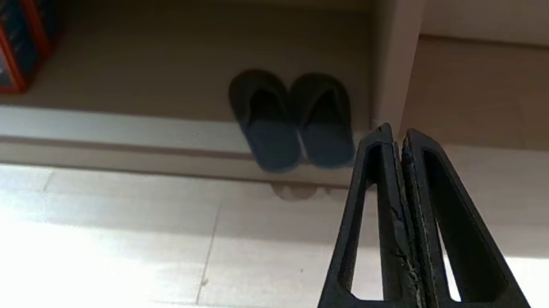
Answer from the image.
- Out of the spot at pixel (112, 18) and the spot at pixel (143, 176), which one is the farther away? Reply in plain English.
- The spot at pixel (112, 18), I'd say.
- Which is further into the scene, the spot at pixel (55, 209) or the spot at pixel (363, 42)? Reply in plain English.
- That would be the spot at pixel (363, 42).
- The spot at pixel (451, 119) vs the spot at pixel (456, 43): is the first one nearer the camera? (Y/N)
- Y
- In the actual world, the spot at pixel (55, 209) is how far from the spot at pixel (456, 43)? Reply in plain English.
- It's about 38.2 inches.
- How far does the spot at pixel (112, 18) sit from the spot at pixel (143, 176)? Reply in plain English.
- Best guess: 16.5 inches.
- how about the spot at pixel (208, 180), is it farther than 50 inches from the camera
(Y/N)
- N
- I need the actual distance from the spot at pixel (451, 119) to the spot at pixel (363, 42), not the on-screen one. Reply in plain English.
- The distance is about 10.4 inches.
